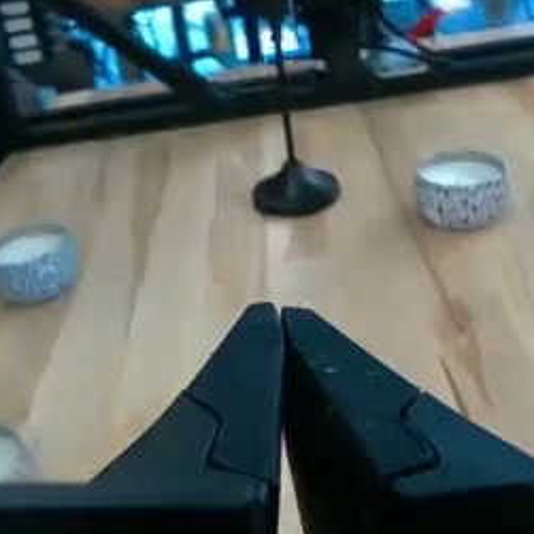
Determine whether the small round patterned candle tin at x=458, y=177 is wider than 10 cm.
no
